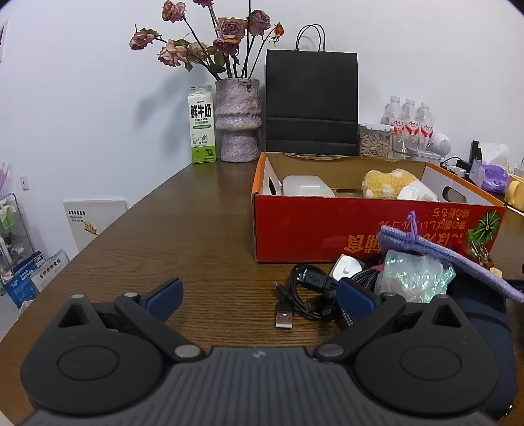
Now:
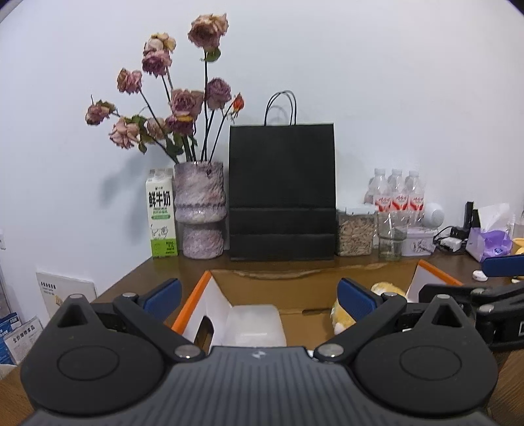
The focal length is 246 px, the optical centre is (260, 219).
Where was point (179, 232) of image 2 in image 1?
[218, 140]
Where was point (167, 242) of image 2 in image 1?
[207, 149]
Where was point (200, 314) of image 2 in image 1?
[267, 173]
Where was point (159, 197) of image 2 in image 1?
[200, 109]
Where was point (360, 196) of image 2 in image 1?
[377, 118]
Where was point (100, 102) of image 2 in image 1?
[144, 29]
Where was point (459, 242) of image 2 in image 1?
[463, 171]
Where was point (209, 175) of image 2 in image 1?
[249, 89]
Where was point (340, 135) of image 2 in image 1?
[362, 66]
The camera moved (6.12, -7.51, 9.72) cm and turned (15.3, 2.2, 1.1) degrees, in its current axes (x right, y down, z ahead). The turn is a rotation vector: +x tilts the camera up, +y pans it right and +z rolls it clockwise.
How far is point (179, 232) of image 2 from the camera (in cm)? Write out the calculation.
Match in image 1: (218, 140)
Lens distortion: small
With the camera's turn undone = (218, 140) rotated by (-15.3, -2.2, -1.1) degrees = (210, 209)
Disparity in x = 210 - 179 = 31 px
Pixels from centre = 210 - 260 = -50 px
Depth = (focal length · move right - pixels from centre · move ahead) / disparity = (246 · 6.12 - (-50) · 9.72) / 31 = (1505.52 - (-486)) / 31 = 1991.52 / 31 = 64.2 cm
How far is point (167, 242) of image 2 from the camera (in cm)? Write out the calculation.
Match in image 1: (207, 149)
Lens distortion: too large to triangulate
Estimated depth ≈ 61.7 cm
